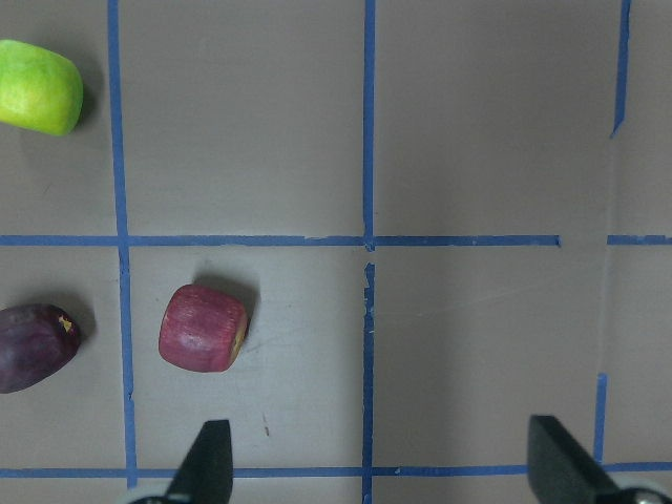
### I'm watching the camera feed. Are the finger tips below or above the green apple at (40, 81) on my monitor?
In the picture, the finger tips are below the green apple at (40, 81).

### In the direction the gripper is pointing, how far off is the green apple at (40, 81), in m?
0.253 metres ahead.

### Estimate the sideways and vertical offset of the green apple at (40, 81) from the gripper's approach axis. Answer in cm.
Aligning the claw with the green apple at (40, 81) in the gripper's frame takes 25.7 centimetres to the left and 17.0 centimetres up.

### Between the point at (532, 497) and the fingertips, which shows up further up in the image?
The fingertips are further up in the image.

